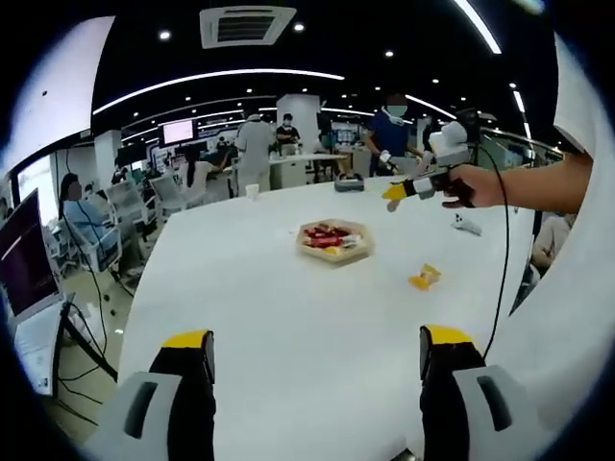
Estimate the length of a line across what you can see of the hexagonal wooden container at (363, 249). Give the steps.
Physical size ~ 20.6 cm
Edges: (297, 241), (373, 241)
Size in the image = 373 - 297 = 76 px
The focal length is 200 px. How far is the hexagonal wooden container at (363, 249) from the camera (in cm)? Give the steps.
Depth = focal length * physical size / size in the image = 200 * 20.6 / 76 = 54.2 cm
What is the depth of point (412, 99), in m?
4.110
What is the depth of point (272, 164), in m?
2.785
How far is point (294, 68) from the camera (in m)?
3.102
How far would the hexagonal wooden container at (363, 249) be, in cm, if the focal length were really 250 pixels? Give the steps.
Depth = focal length * physical size / size in the image = 250 * 20.6 / 76 = 67.8 cm
